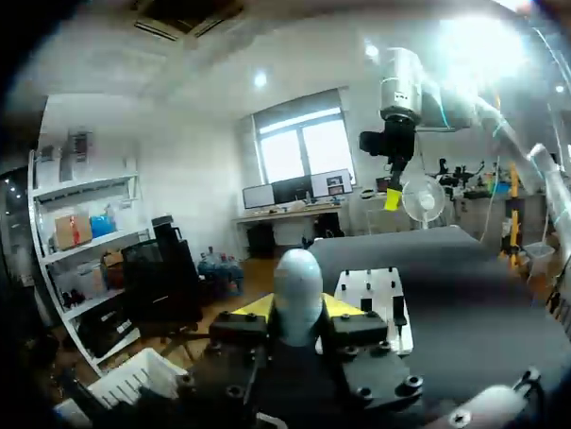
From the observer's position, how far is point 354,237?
0.847 m

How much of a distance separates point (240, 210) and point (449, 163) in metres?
3.391

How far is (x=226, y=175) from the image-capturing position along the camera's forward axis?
3.037 m

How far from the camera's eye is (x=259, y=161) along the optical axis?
3.418 metres

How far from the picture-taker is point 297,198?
2890 millimetres

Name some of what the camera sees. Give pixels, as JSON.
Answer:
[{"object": "case", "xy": [298, 290]}]

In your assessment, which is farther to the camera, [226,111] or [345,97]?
[226,111]

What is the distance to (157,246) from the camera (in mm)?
1379

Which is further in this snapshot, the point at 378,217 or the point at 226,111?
the point at 226,111

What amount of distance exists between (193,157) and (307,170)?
1804 mm

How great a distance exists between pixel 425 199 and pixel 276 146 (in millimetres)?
2789

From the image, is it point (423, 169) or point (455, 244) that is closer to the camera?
point (455, 244)

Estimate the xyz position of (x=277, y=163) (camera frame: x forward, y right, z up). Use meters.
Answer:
(3.424, -0.155, 0.889)

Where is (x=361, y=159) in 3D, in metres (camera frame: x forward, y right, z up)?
(2.689, 1.112, 0.821)

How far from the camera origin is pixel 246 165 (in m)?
3.484

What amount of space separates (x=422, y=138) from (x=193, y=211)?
3320 millimetres

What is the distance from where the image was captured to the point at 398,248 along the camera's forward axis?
0.606 m

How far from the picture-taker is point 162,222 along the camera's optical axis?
186.1 cm
